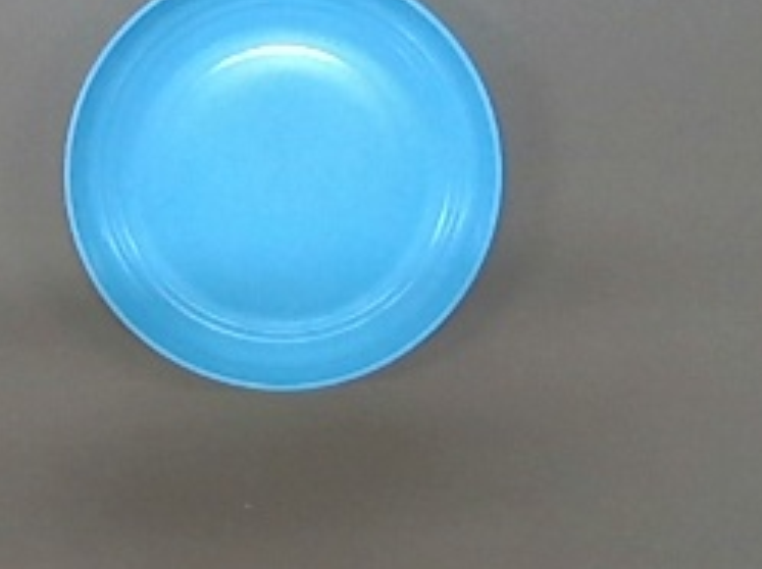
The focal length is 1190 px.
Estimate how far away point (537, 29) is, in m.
0.540
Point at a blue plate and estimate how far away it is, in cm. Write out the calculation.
Location: (286, 136)
Edge pixels: (68, 172), (500, 172)
Apparent size = 500 - 68 = 432 px
Physical size: about 19.6 cm
Depth = focal length * physical size / apparent size = 1190 * 19.6 / 432 = 54.0 cm
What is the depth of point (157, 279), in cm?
56.1
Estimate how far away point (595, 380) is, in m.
0.581
